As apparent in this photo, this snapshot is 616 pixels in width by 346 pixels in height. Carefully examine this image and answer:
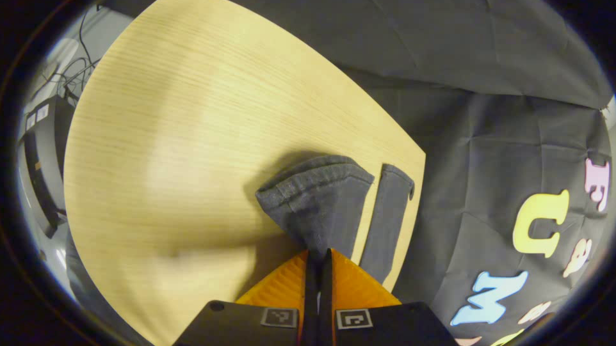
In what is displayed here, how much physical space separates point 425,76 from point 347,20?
23.04 inches

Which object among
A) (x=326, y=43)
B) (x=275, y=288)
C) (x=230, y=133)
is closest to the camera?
(x=275, y=288)

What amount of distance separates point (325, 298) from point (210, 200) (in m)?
0.099

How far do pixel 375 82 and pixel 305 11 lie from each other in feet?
2.375

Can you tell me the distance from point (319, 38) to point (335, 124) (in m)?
0.780

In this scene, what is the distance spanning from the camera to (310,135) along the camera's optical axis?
19.6 cm

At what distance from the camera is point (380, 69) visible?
899 mm

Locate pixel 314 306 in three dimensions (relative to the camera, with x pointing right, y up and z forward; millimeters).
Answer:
(2, -64, 69)

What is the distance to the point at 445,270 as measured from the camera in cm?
63.3

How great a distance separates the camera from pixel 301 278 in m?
0.097

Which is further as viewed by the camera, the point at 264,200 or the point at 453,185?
the point at 453,185

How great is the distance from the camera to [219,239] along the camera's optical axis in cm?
13.2

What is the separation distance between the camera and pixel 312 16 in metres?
0.557

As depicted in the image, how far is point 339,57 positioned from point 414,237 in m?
1.046

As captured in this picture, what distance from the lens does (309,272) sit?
10.5 centimetres

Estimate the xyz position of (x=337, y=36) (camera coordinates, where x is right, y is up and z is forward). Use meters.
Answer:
(0.116, 0.661, 0.672)

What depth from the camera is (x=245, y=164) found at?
0.478ft

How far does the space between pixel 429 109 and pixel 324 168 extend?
3.714 ft

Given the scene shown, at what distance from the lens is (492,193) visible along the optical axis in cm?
62.2

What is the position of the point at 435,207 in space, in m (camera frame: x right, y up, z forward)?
(0.569, -0.185, 0.771)

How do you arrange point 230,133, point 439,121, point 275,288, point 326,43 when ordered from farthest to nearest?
point 439,121, point 326,43, point 230,133, point 275,288

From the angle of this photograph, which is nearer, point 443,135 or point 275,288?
point 275,288
